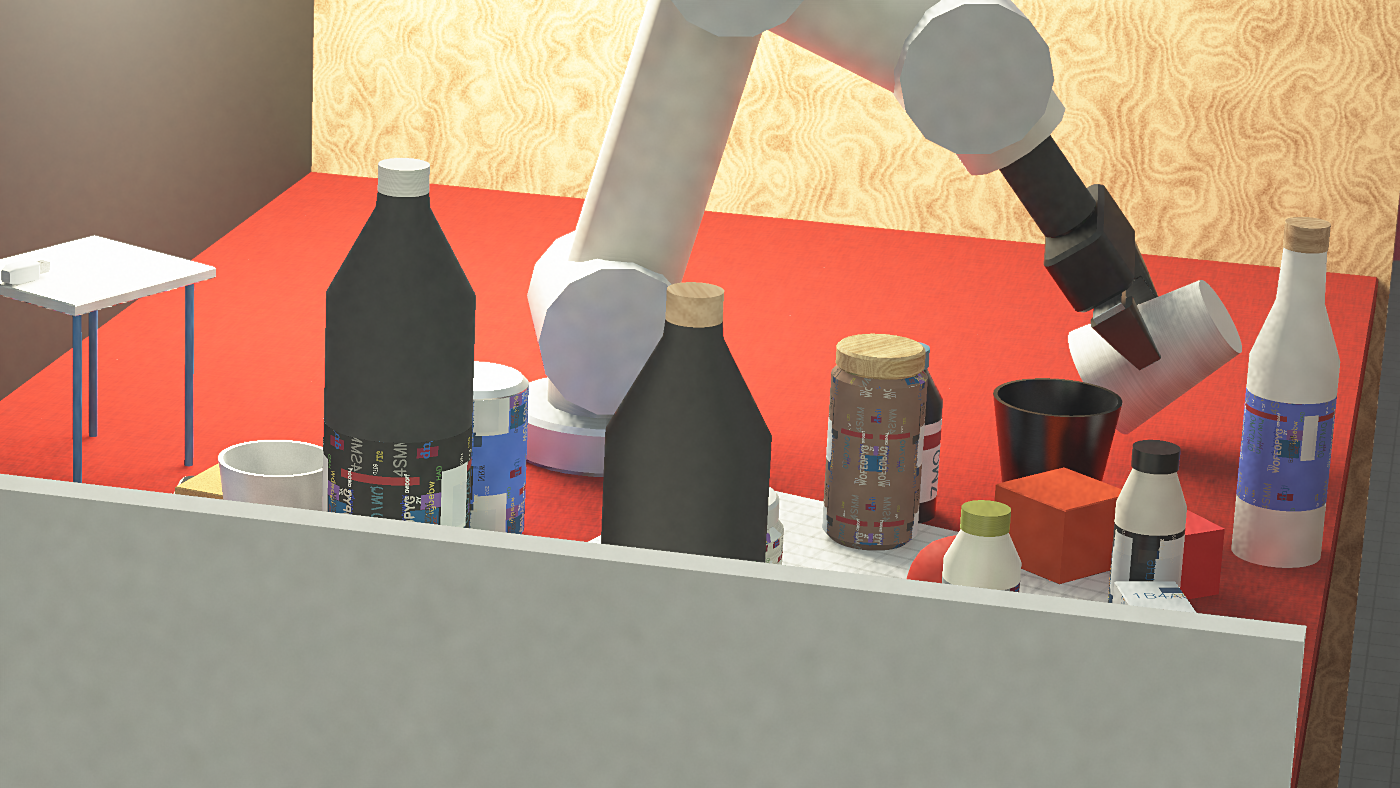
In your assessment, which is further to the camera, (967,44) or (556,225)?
(556,225)

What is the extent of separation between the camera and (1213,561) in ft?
8.037

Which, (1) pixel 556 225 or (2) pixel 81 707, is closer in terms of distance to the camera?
(2) pixel 81 707

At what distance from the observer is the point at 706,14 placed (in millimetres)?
2549

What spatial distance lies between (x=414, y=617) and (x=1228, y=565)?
0.962 m

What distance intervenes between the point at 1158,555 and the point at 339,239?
1.070 metres

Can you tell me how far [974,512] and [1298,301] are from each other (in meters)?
0.344

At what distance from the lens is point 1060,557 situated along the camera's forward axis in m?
2.458

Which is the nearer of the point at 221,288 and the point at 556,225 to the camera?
the point at 221,288

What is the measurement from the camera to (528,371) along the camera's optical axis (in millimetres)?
2864

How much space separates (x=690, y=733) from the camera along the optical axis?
5.481 ft

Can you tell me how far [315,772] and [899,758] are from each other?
27.1 cm

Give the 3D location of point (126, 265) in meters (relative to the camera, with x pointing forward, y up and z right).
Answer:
(2.571, 0.088, -0.392)

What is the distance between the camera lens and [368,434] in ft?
7.184

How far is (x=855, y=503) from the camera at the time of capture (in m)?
2.497

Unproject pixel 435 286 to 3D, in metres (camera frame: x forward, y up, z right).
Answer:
(2.176, 0.062, -0.153)

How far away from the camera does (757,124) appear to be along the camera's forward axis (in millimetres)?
3322
